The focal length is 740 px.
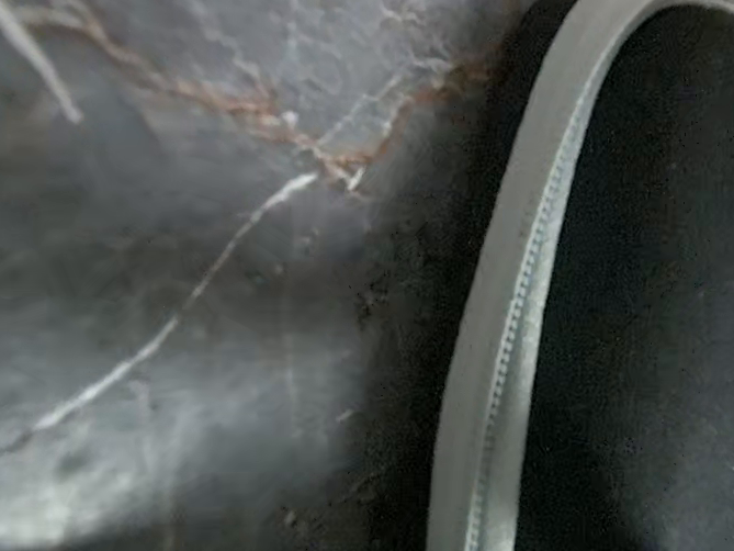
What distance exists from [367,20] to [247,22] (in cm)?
1.5

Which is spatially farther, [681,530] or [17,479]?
[681,530]

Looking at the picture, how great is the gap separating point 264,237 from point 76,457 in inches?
0.95

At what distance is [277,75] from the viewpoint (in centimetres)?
7.5

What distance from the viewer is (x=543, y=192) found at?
85 millimetres

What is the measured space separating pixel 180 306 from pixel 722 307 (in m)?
0.064

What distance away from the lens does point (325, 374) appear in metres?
0.090

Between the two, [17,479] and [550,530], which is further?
[550,530]

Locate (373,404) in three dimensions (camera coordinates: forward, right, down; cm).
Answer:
(9.7, 0.2, 1.5)

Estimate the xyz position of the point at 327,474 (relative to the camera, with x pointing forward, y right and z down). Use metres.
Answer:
(0.094, -0.004, 0.022)

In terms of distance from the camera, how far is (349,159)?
8.4 cm

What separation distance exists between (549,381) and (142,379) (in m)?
0.044

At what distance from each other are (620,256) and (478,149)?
2.6 cm

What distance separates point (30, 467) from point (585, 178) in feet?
0.205

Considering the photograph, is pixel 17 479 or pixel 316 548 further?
pixel 316 548

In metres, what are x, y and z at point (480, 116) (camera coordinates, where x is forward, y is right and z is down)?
(0.100, 0.016, -0.021)

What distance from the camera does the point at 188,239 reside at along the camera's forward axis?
73mm

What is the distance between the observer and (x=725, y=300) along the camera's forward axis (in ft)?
0.291

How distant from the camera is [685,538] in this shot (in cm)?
8.9

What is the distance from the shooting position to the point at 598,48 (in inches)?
3.43

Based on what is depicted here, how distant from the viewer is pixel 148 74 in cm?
6.6
